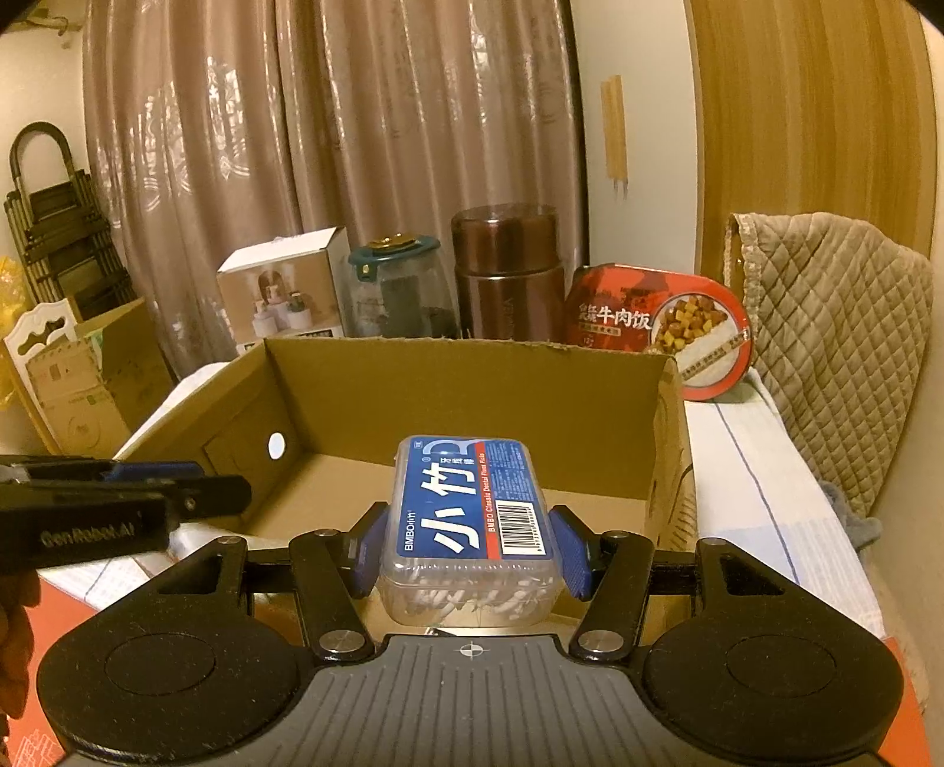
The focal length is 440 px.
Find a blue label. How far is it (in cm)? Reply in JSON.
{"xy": [470, 494], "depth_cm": 13.5}
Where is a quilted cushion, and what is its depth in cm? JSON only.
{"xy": [837, 302], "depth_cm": 41.7}
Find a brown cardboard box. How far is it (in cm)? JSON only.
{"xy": [597, 419], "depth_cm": 29.9}
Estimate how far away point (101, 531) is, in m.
0.091
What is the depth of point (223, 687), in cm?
4.2
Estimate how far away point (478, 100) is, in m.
1.041
